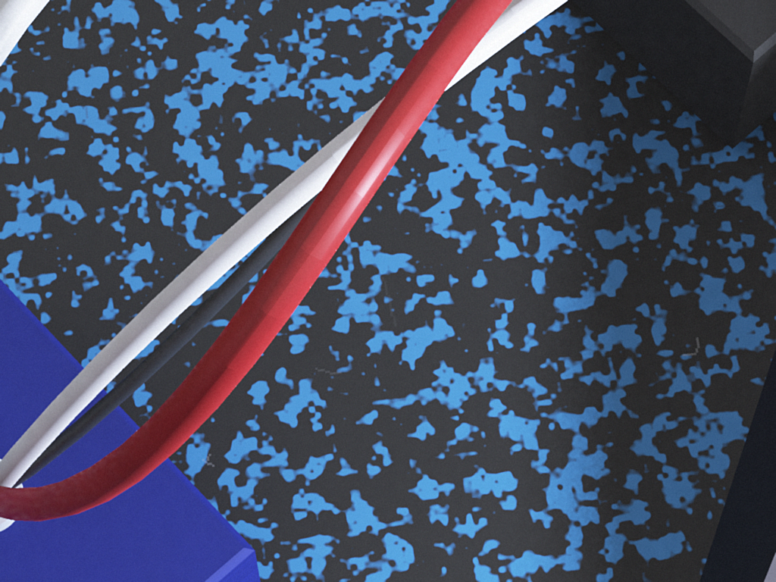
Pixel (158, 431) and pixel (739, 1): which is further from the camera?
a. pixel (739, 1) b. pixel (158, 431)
a.
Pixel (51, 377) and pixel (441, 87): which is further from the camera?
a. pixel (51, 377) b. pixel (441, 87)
a.
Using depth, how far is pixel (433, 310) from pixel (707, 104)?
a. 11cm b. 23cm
a.
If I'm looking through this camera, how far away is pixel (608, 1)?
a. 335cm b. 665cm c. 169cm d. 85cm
d.
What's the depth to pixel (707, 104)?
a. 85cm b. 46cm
a.
